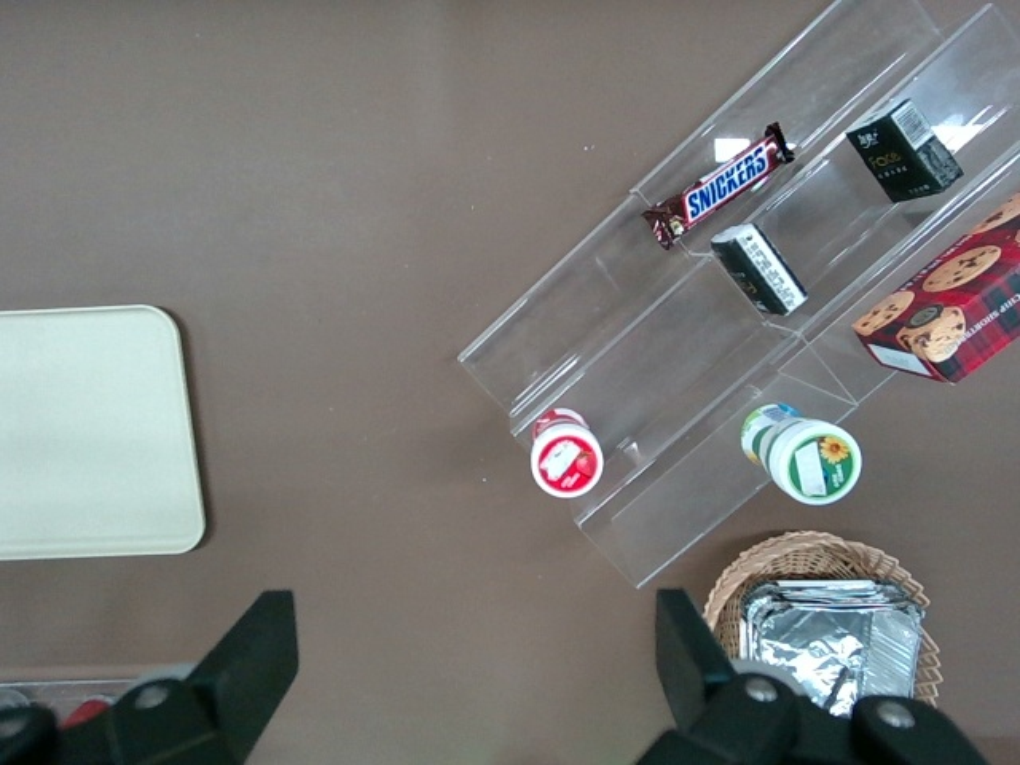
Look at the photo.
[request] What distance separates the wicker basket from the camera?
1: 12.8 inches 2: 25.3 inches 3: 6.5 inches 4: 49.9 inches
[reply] 2
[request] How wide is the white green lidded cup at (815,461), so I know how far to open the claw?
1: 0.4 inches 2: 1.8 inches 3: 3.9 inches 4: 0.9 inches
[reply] 2
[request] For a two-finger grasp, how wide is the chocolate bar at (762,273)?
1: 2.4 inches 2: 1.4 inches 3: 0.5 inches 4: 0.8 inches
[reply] 2
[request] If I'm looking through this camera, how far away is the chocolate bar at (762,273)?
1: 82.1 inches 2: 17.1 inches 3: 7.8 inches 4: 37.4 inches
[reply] 2
